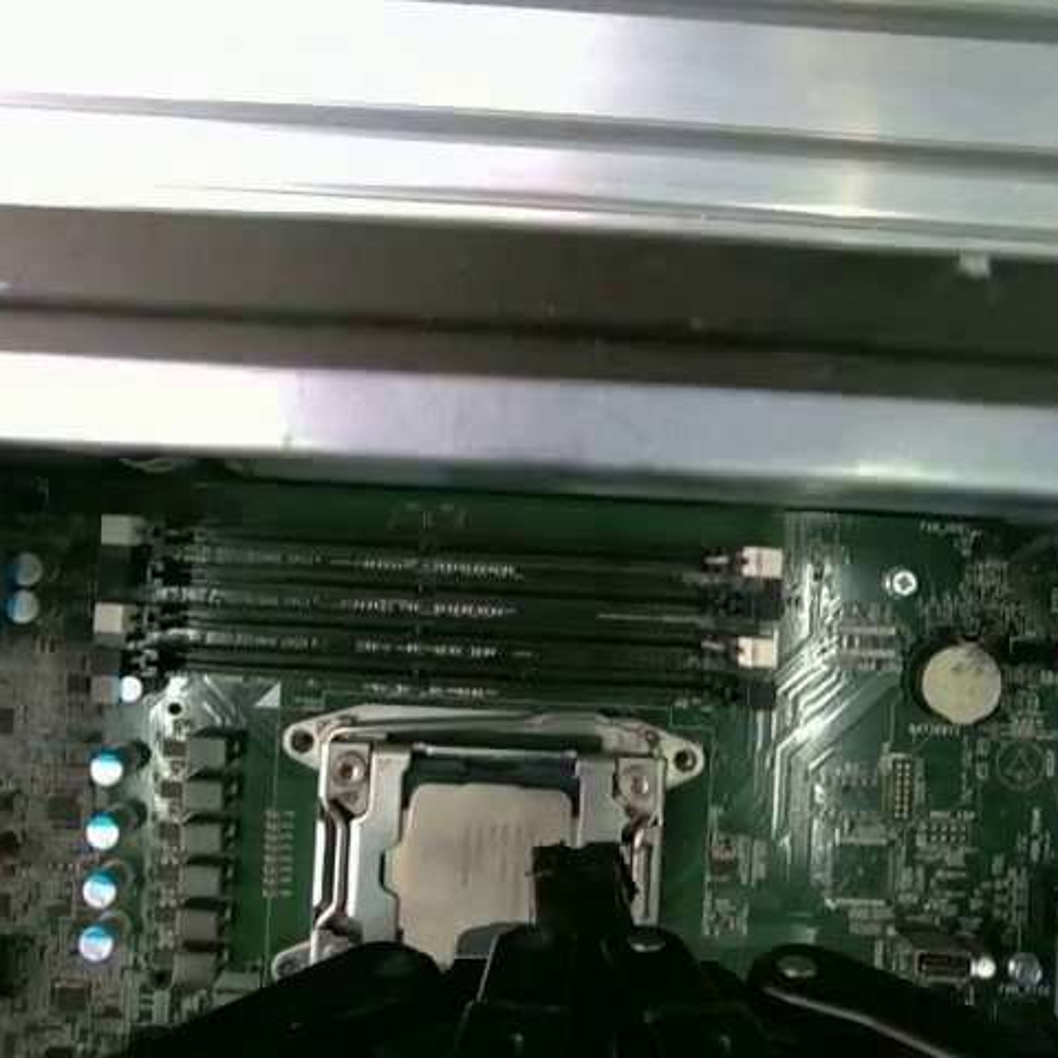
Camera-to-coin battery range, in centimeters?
21.2
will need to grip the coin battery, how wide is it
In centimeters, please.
2.3
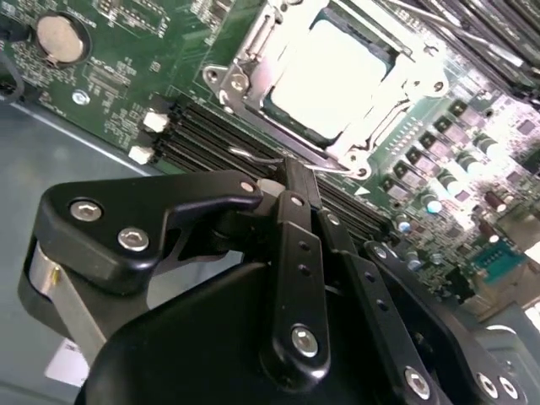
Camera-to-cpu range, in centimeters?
15.1
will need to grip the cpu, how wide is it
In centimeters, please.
4.3
